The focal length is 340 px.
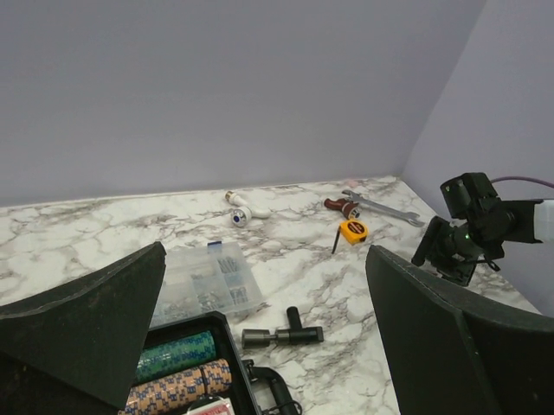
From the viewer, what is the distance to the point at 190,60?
0.59m

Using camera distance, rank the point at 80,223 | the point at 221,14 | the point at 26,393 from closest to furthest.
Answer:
the point at 26,393, the point at 221,14, the point at 80,223

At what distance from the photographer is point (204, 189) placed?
31.20 inches

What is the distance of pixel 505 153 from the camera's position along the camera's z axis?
0.76 metres

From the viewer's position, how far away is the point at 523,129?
71.8 cm

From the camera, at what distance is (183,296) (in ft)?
1.71

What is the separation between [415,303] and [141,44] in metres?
0.61

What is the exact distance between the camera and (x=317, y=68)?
2.294ft

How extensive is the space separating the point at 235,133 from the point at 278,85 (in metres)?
0.13

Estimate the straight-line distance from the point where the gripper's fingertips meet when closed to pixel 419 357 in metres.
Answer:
0.07

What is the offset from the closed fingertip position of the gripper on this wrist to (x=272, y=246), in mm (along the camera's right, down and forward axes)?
(-8, 53, 544)

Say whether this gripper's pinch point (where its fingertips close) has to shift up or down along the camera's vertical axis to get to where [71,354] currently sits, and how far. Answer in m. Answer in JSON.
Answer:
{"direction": "down", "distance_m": 0.017}

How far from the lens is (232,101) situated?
676 mm

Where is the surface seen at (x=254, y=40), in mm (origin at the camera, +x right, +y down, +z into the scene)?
(-44, -313, 614)

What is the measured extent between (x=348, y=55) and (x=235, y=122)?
0.28 m

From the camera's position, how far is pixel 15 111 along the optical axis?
54.6 centimetres

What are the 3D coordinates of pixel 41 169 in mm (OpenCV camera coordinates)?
(-440, -79, 620)

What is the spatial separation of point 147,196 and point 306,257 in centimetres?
36.6

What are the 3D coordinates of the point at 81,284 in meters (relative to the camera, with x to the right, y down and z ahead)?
(-0.057, 0.021, 0.097)

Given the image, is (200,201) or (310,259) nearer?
(310,259)

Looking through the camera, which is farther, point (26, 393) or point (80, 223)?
point (80, 223)

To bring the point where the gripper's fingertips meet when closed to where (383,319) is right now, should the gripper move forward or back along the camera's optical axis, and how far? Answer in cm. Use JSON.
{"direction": "back", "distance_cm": 2.3}

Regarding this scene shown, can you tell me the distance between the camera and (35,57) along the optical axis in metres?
0.51

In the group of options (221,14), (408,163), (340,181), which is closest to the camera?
(221,14)

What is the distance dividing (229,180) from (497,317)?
2.474 ft

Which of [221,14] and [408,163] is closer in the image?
[221,14]

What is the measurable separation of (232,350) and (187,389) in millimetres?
73
